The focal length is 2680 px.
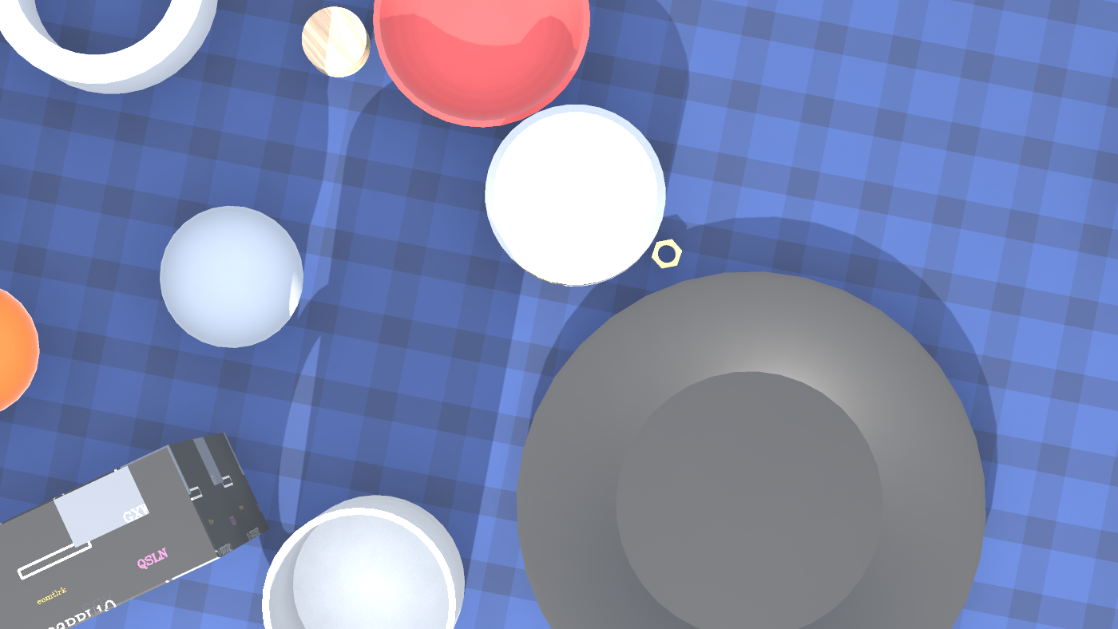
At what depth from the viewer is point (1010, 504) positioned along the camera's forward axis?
1.287 m

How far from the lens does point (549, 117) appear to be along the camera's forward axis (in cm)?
125.5

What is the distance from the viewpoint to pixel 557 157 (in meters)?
1.255

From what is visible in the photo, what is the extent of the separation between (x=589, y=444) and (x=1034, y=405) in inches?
8.47

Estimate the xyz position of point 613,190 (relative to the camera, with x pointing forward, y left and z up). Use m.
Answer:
(1.255, -0.026, 0.058)

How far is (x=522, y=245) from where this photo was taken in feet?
4.115

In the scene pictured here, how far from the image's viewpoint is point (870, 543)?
128.3cm

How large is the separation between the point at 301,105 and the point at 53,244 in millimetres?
137

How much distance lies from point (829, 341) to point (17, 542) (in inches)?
15.81

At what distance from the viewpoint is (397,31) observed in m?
1.279

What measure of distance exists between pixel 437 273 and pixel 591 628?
185 mm

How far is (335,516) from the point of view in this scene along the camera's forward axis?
117.8 cm

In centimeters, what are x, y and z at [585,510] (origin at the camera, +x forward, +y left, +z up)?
(127.8, -1.3, -9.4)

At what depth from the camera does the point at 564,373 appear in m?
1.274
